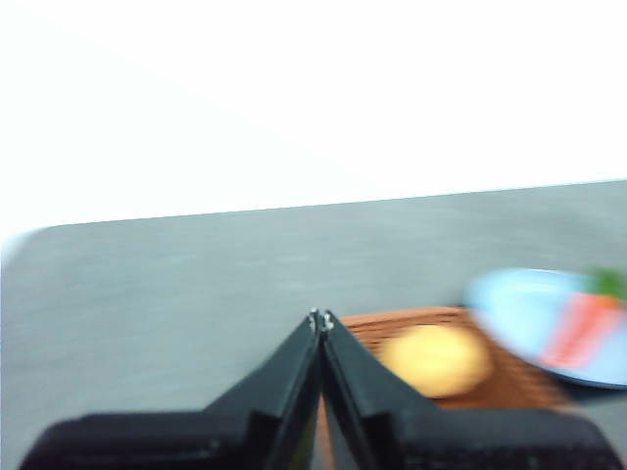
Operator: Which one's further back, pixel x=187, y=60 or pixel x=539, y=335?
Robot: Pixel x=187, y=60.
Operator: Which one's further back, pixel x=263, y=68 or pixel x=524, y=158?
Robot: Pixel x=524, y=158.
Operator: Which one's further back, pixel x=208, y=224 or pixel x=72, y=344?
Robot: Pixel x=208, y=224.
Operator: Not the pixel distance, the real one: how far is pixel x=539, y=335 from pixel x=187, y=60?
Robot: Around 60.1 cm.
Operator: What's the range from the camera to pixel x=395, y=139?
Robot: Around 80.3 cm.
